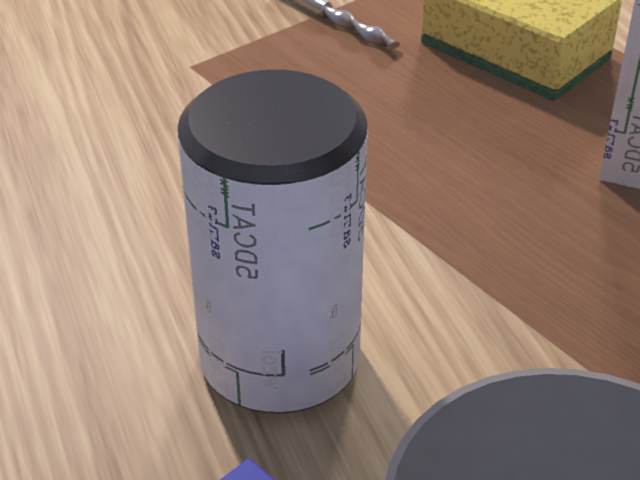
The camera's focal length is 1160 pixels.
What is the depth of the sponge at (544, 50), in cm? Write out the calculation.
Actual size ≈ 9.6 cm
Endpoints: (438, 50), (611, 50)
Size in pixels = 611 − 438 = 173 px
Depth = focal length × actual size / size in pixels = 1160 × 9.6 / 173 = 64.4 cm
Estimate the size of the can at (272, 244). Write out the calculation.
Actual size ≈ 13.2 cm
Endpoints: (272, 69), (272, 412)
Size in pixels = 412 − 69 = 343 px
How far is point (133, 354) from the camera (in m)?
0.482
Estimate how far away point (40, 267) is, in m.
0.523
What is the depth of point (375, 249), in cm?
53.2
